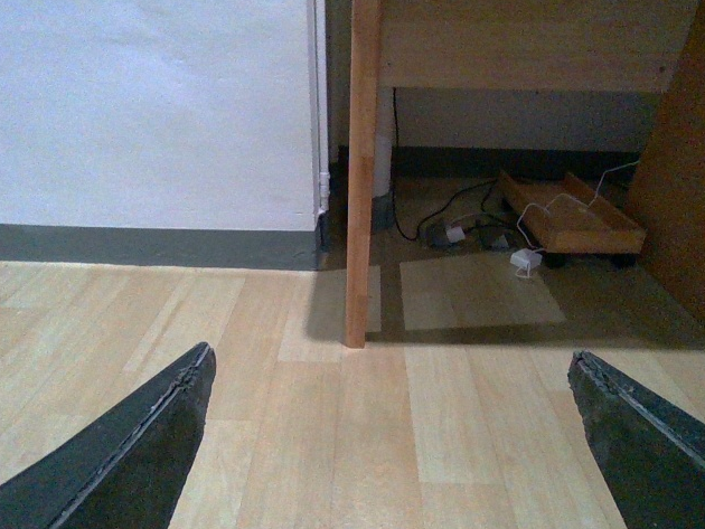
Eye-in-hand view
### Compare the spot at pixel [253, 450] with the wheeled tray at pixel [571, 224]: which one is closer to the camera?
spot at pixel [253, 450]

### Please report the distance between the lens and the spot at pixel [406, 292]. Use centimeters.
105.5

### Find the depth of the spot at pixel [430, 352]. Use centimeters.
87.8

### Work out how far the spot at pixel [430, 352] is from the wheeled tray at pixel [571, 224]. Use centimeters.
63.8

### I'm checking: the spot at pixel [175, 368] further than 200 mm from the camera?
No

